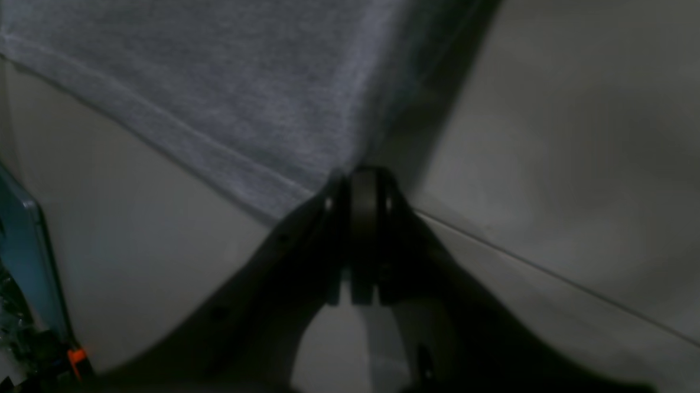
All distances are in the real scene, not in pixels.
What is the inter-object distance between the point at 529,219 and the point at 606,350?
0.044m

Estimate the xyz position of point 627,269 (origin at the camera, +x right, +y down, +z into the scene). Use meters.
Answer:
(0.073, 0.019, 0.081)

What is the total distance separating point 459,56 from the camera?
3.50 inches

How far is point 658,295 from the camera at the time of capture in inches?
3.10

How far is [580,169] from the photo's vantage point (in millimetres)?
81

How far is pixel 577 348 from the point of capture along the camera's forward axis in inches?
3.61

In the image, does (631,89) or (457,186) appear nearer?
(631,89)

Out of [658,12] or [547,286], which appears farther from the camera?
[547,286]

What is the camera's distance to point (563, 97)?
79 millimetres

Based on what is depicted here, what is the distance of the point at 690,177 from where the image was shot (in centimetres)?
7.0

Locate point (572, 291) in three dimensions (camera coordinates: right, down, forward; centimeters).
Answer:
(6.3, 2.7, 8.8)

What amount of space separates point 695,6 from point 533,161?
4.3 cm

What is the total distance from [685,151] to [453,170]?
0.053m

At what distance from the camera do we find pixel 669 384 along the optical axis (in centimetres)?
8.2

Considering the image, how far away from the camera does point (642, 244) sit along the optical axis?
7.8 cm

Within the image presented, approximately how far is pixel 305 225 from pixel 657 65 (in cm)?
9.0

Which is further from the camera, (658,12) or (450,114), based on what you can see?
(450,114)

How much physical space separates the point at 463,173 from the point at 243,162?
0.337ft

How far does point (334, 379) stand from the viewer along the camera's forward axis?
156 millimetres

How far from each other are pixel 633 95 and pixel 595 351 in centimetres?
7.1

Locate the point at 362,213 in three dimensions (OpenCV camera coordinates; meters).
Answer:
(0.004, 0.005, 0.091)
